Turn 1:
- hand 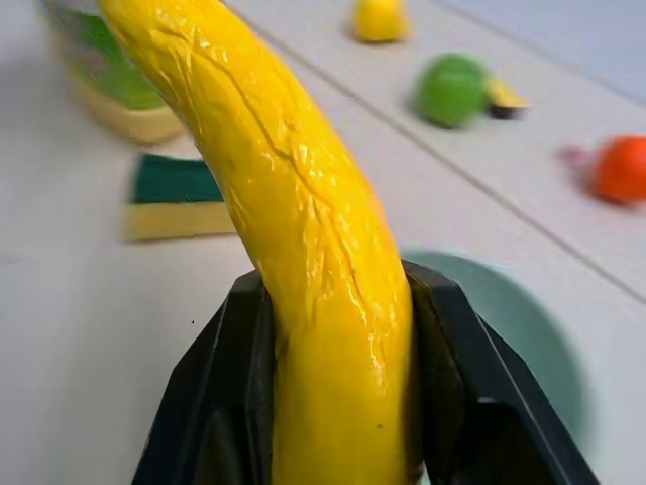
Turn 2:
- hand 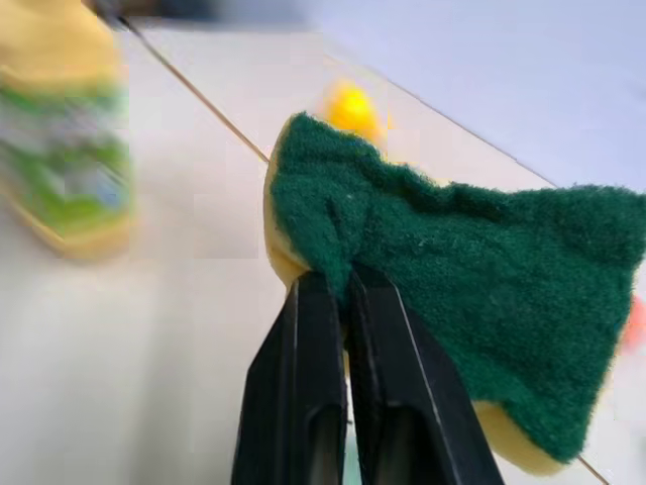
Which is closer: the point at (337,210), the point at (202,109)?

It's the point at (337,210).

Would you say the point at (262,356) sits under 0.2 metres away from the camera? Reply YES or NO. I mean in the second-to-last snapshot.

YES

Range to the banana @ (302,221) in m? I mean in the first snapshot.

0.072 metres, roughly.

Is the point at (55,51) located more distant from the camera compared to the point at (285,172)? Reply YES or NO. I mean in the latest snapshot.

YES

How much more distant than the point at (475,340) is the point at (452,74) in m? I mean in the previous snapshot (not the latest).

By about 0.267 metres.

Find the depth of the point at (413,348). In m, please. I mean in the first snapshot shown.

The camera is 0.070 metres from the point at (413,348).

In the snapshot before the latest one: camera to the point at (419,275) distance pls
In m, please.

0.079 metres or so.

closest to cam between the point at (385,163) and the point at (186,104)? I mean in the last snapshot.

Looks like the point at (385,163).

